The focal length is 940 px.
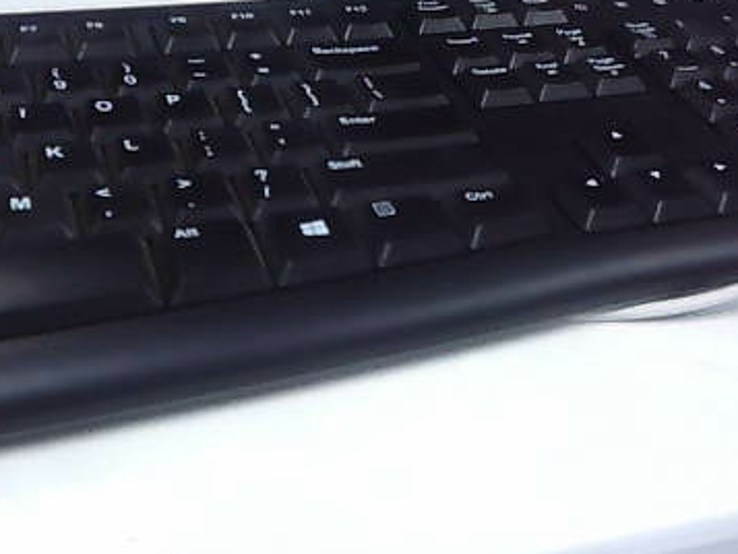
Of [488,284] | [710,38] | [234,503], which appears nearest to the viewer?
[234,503]

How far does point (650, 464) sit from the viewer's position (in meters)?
0.20

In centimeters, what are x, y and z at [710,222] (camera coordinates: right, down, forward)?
(8.1, -1.4, 23.3)

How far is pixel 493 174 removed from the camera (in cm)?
23.0

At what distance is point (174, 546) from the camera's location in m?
0.17

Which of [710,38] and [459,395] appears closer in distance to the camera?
[459,395]

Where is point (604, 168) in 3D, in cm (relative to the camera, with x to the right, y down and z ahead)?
(5.8, -2.7, 23.6)

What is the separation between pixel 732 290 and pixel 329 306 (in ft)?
0.33

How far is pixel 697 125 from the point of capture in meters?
0.26

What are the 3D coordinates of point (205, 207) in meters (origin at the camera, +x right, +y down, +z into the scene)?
(-0.037, -0.016, 0.210)

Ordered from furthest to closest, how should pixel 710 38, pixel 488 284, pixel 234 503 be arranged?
1. pixel 710 38
2. pixel 488 284
3. pixel 234 503

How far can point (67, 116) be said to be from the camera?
0.23 meters

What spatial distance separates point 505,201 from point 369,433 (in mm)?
66

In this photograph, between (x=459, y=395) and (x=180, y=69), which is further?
(x=180, y=69)

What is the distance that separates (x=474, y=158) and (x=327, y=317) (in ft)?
0.20

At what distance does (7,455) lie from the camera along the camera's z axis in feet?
0.60

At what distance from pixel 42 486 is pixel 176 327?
39 millimetres

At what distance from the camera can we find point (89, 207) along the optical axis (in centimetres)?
20.3

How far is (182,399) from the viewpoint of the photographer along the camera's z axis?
195mm

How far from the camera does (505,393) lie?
0.21m

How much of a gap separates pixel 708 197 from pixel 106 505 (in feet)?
0.51

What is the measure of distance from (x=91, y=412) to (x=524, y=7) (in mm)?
191

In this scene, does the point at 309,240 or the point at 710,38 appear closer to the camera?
the point at 309,240
